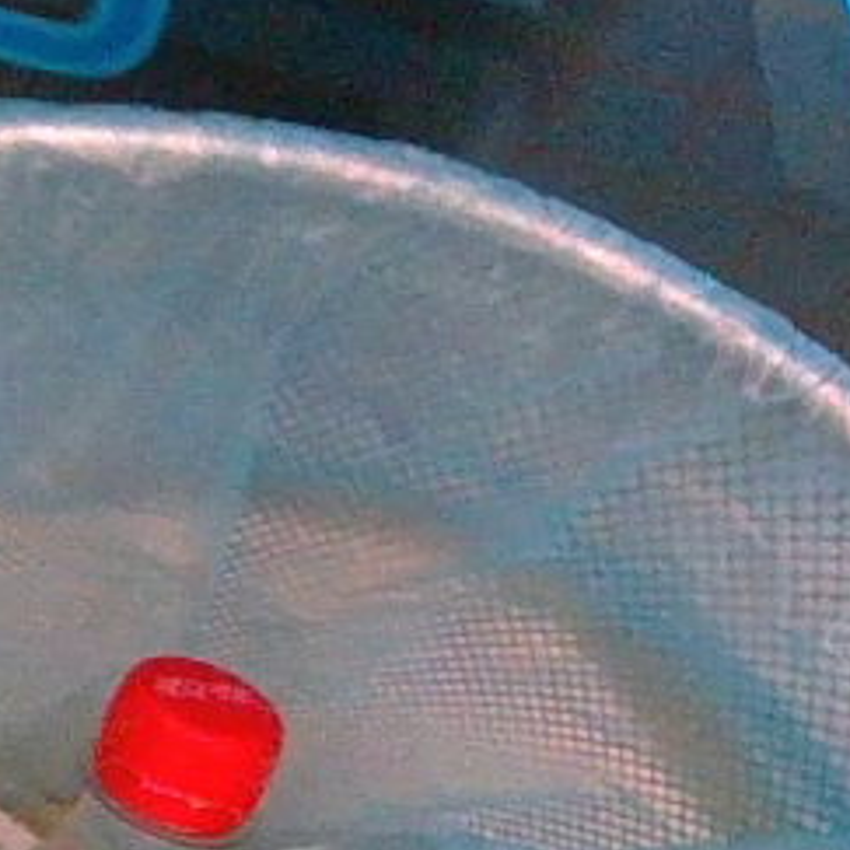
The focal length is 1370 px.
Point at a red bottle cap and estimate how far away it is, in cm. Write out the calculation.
Location: (190, 732)
Endpoints: (111, 710), (264, 787)
Span in pixels = sqrt((264 - 111)^2 + (787 - 710)^2) = 171 px
Real span ≈ 2.8 cm
Depth = focal length * real span / span in pixels = 1370 * 2.8 / 171 = 22.4 cm
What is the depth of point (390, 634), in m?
0.258
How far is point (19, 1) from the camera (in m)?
0.348
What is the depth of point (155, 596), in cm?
24.8
